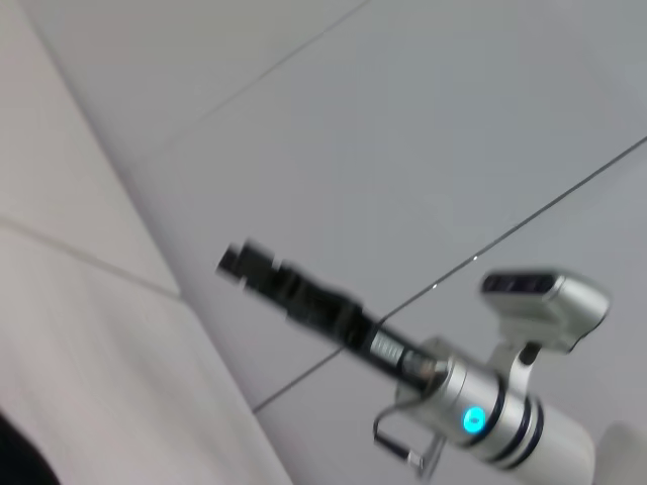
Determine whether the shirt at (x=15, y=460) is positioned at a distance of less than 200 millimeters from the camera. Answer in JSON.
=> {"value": false}
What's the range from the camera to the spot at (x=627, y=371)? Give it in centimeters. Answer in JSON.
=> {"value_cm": 72.4}
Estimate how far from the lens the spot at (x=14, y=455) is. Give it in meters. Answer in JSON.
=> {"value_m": 0.300}
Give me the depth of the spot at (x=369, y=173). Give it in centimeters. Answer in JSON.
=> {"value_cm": 81.6}
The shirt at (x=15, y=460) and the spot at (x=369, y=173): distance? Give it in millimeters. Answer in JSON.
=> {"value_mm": 594}
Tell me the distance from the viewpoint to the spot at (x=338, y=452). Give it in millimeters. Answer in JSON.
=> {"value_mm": 762}
